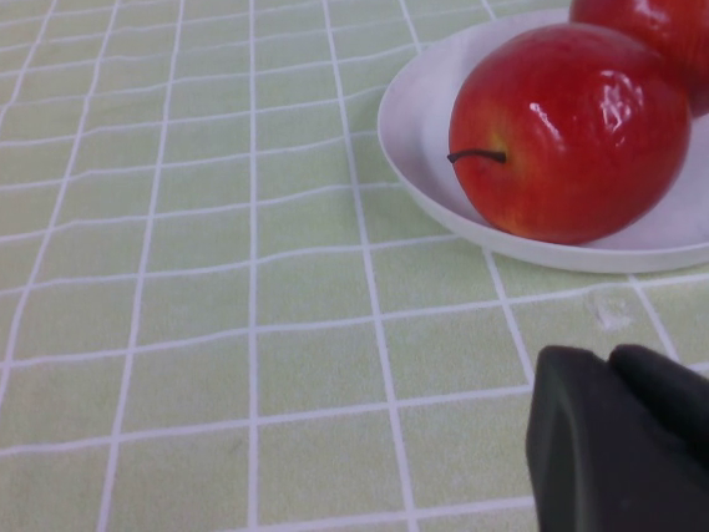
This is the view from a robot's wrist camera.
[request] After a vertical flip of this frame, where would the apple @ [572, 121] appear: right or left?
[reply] Right
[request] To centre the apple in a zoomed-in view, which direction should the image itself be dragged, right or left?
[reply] Left
